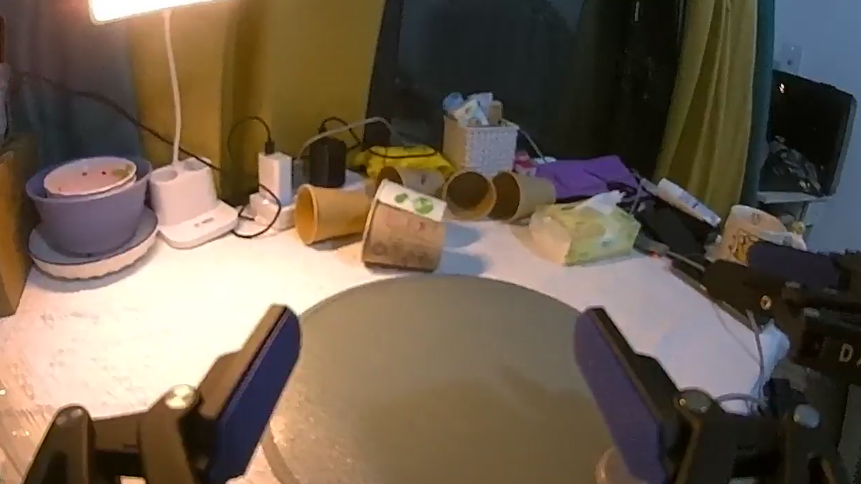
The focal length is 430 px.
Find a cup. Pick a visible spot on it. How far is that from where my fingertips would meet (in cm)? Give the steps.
Where the fingertips would meet: pixel (433, 313), depth ≈ 13.1 cm
Cup: pixel (519, 194), depth ≈ 57.5 cm
Ahead = object depth - fingertip depth = 57.5 - 13.1 = 44.4 cm
Right of the fingertips ≈ 11.7 cm
Down from the fingertips ≈ -4.6 cm
Total distance = sqrt(ahead^2 + right^2 + down^2) = sqrt(44.4^2 + 11.7^2 + (-4.6)^2) = 46.1 cm
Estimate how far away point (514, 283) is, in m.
0.456
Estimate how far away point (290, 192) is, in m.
0.536
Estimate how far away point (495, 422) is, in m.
0.269
